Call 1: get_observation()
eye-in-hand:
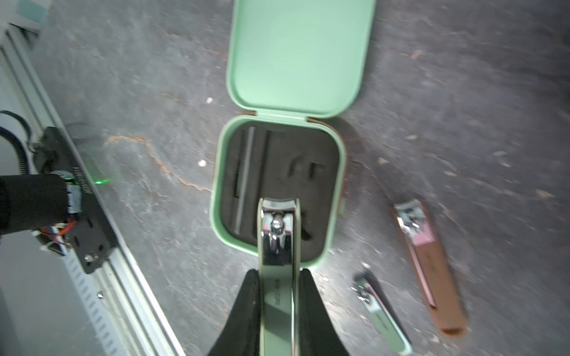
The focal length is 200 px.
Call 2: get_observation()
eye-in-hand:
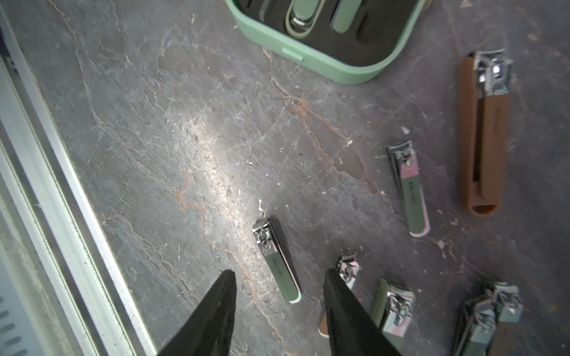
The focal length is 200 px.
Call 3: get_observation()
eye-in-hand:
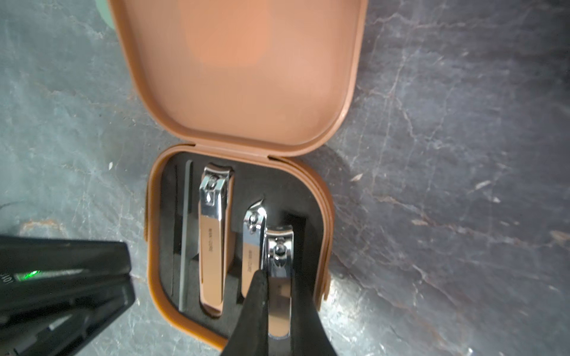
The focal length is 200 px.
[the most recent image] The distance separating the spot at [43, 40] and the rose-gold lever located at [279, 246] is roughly 25.3 cm.
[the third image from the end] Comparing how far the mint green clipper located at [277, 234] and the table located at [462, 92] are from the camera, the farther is the table.
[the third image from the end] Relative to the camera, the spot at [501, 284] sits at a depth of 12.9 cm.
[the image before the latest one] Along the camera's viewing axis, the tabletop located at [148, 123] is 14.0 cm out.
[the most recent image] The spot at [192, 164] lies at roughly 11.1 cm from the camera.
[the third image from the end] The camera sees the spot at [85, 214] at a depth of 25.9 cm.
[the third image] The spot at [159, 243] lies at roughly 12.7 cm from the camera.
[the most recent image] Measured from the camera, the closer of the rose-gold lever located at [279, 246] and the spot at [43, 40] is the rose-gold lever located at [279, 246].
